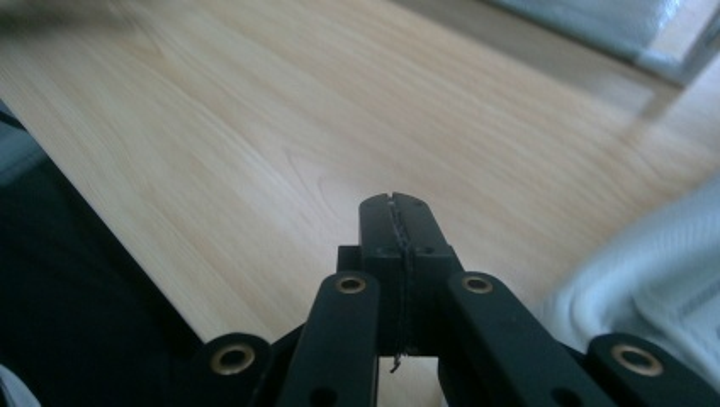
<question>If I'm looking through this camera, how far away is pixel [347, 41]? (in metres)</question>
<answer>Its depth is about 0.272 m.</answer>
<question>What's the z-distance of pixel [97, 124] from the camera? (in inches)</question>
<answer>9.5 in from the camera.</answer>
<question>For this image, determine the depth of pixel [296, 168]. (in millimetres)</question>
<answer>218 mm from the camera.</answer>
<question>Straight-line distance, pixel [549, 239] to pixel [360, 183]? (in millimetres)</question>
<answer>Roughly 104 mm.</answer>
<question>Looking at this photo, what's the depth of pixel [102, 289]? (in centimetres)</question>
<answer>The depth is 27.8 cm.</answer>
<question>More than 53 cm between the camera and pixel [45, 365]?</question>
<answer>No</answer>
